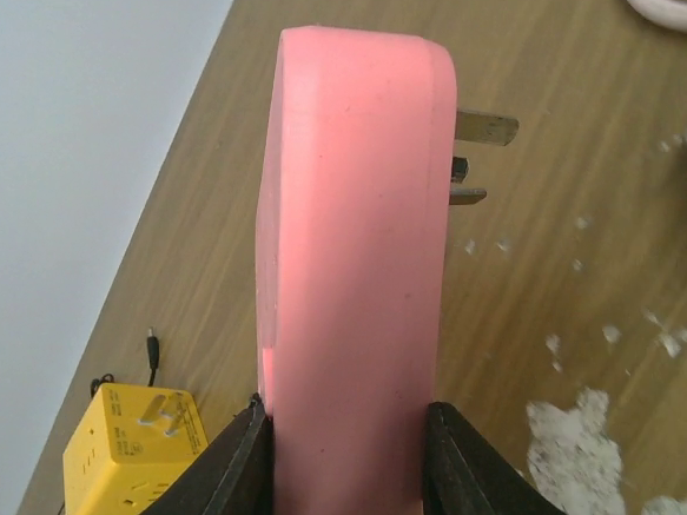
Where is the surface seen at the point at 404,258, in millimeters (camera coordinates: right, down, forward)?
(11, 0, 80)

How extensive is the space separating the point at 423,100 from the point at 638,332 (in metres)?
0.11

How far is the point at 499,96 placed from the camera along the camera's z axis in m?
0.20

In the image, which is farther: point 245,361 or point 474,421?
point 245,361

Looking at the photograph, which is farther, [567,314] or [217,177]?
[217,177]

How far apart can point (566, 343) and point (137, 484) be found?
8.93 inches

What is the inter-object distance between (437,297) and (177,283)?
32.7 centimetres

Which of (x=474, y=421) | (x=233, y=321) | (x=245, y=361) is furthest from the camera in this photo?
(x=233, y=321)

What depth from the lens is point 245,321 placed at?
0.942 feet

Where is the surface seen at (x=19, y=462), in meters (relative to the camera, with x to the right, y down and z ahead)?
(-0.359, 0.227, 0.502)

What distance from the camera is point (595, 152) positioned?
0.531 feet

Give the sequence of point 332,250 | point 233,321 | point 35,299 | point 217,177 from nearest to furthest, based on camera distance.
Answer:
point 332,250
point 233,321
point 217,177
point 35,299

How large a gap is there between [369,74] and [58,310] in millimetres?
508

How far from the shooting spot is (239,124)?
0.37 m

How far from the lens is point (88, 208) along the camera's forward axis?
1.523ft

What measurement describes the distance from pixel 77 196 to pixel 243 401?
12.30 inches

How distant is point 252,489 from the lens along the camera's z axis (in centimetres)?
7.8

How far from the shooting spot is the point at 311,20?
1.112 ft

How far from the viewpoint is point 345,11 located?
308 millimetres

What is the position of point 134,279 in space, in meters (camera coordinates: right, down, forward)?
(-0.198, 0.021, 0.438)

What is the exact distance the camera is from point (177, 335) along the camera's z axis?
1.137 feet

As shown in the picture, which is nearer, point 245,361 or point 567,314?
point 567,314

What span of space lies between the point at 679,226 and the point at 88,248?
1.630 ft
